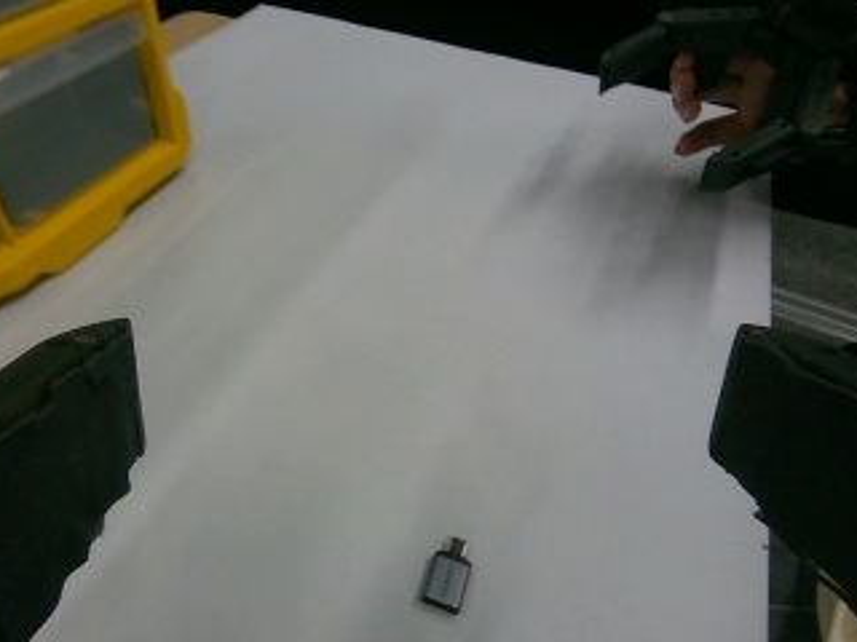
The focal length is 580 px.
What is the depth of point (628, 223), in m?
0.376
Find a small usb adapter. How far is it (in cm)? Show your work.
Location: (445, 579)
Edges: (437, 609), (461, 538)
Size in the image = √((461 - 437)² + (609 - 538)²) = 75 px
Actual size ≈ 2.8 cm
Depth = focal length · actual size / size in the image = 580 · 2.8 / 75 = 21.7 cm
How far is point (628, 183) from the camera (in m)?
0.408
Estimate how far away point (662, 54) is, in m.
0.328
